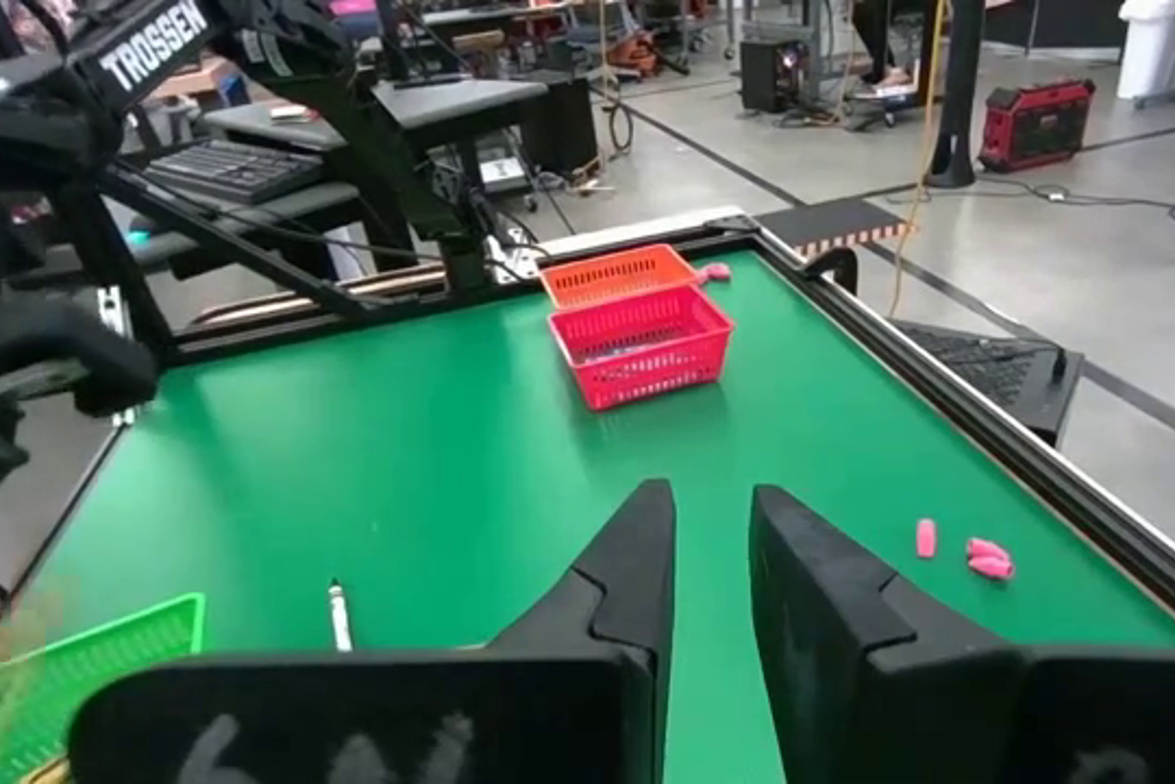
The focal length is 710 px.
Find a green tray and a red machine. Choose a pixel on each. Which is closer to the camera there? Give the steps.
Green tray: at (155, 634), depth ≈ 41.2 cm
Red machine: at (1036, 116), depth ≈ 337.1 cm
Depths: 41.2 < 337.1
Closer to the camera: green tray
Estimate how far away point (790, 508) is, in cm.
9.3
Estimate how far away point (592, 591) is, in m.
0.071
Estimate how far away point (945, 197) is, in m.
3.216
